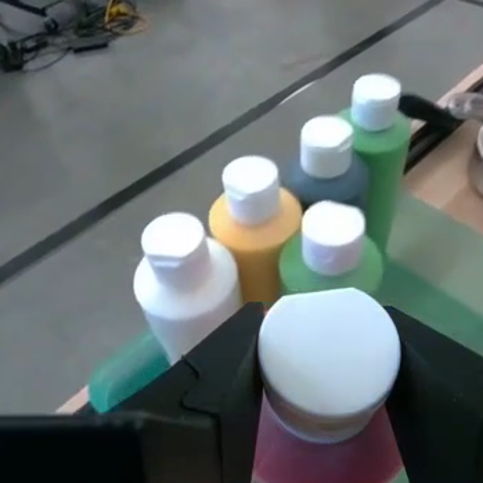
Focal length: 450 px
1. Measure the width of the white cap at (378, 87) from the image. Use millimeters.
28 millimeters
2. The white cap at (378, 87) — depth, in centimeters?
26.6 centimeters
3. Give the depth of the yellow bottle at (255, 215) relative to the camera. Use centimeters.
22.5 centimeters
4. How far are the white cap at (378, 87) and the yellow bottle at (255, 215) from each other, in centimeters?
11.4 centimeters
